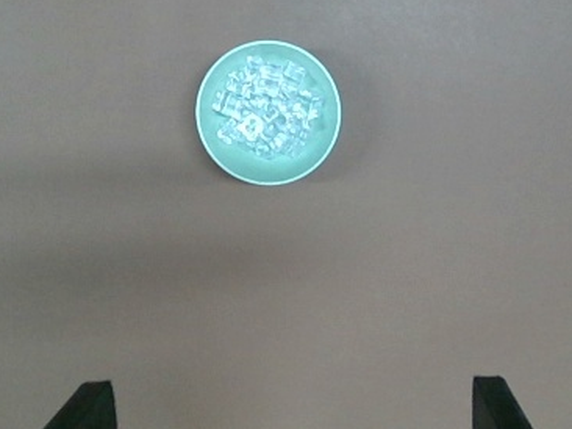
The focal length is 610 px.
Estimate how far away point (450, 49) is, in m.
0.613
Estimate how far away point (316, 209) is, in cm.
63.2
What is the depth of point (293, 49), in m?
0.560
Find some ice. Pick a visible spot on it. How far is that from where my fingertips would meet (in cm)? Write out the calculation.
Where the fingertips would meet: pixel (295, 389), depth: about 16.4 cm
Ice: pixel (268, 105), depth: about 58.6 cm
Ahead = object depth - fingertip depth = 58.6 - 16.4 = 42.2 cm
Right of the fingertips: about -5.4 cm
Down from the fingertips: about -12.0 cm
Distance = sqrt(ahead^2 + right^2 + down^2) = sqrt(42.2^2 + (-5.4)^2 + (-12.0)^2) = 44.2 cm
